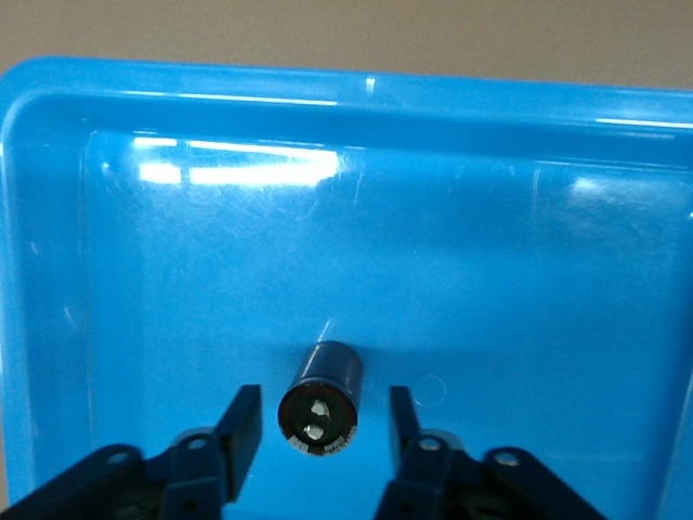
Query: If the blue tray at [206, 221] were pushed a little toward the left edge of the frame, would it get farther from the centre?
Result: Yes.
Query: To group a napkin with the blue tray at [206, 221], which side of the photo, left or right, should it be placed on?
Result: Left.
